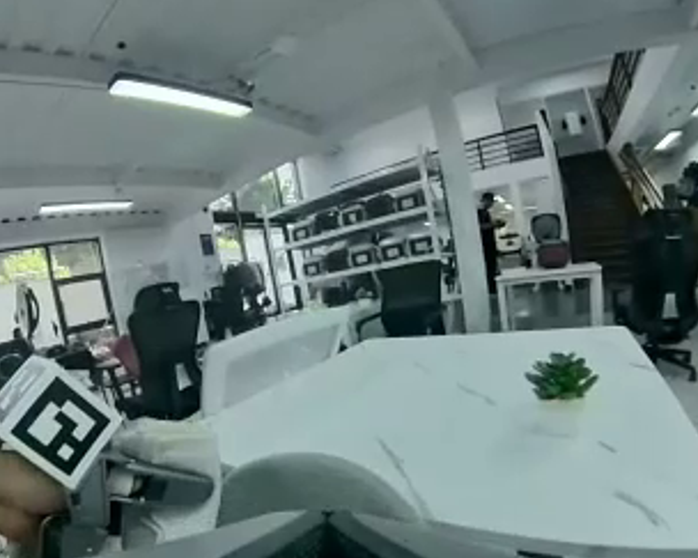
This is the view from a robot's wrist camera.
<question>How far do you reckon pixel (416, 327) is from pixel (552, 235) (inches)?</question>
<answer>58.9</answer>
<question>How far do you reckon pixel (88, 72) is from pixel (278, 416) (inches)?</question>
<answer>108.0</answer>
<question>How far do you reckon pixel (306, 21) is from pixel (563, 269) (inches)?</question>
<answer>104.2</answer>
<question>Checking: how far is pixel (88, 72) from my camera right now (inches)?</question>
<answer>75.8</answer>
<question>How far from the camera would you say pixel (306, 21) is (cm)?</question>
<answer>231.9</answer>
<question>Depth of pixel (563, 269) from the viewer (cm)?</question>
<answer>249.5</answer>
